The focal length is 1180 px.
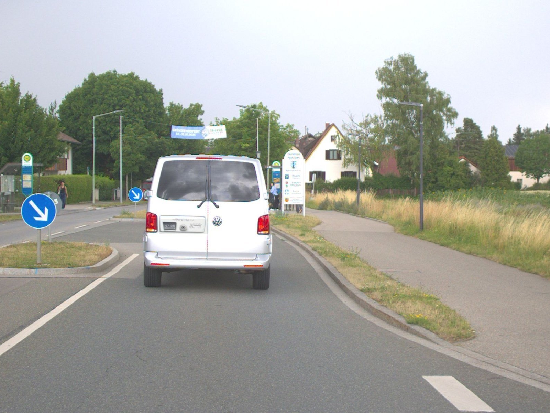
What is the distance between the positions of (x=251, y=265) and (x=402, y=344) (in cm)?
485

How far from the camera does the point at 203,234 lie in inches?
643

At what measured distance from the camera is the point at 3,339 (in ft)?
36.8

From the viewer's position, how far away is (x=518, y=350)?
1138cm

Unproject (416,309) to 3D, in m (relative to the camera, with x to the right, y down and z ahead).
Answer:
(1.70, 1.22, 14.12)

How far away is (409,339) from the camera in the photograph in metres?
12.1

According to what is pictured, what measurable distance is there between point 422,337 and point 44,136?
176ft

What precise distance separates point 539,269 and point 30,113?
46265 millimetres

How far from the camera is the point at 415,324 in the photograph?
12.7m

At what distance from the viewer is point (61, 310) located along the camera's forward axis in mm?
13729

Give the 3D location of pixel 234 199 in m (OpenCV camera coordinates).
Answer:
(-0.56, -0.10, 16.38)

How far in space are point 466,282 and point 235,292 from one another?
4.20 m

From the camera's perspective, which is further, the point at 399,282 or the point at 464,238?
the point at 464,238

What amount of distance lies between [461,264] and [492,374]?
13802mm

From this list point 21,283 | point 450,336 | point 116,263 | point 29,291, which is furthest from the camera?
point 116,263

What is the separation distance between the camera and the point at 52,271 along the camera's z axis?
19.3 meters

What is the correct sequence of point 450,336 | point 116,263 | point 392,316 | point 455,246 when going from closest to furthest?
point 450,336 → point 392,316 → point 116,263 → point 455,246

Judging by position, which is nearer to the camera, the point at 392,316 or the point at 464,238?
the point at 392,316

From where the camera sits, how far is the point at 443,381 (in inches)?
373

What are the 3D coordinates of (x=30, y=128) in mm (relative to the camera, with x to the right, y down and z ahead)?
(-13200, -4156, 63209)

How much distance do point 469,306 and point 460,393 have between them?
6.07 m

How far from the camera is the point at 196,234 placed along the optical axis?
1632cm

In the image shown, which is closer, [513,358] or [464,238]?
[513,358]
